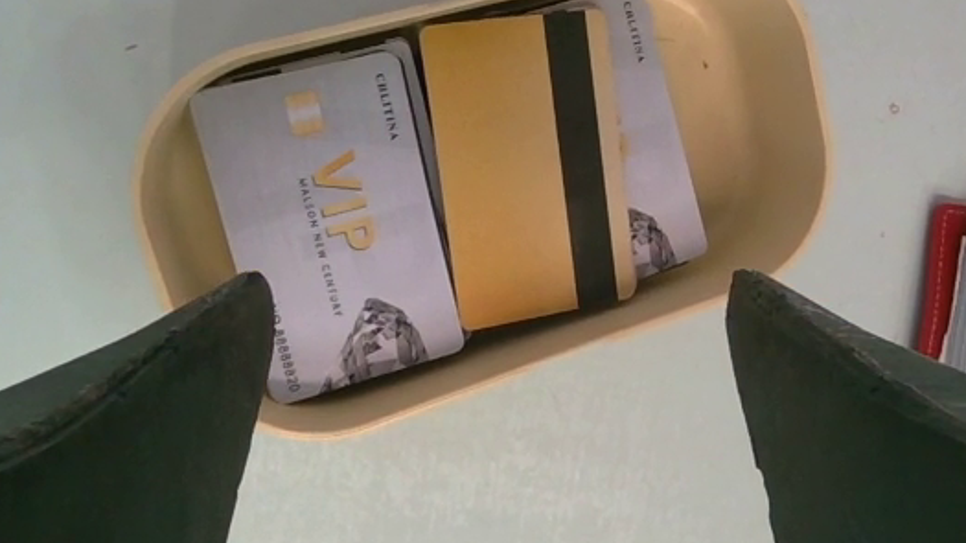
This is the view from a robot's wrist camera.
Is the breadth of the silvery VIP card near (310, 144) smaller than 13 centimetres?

Yes

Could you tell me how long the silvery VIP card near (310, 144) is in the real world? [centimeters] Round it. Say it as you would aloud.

Nine centimetres

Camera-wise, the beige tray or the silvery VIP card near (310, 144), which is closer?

The silvery VIP card

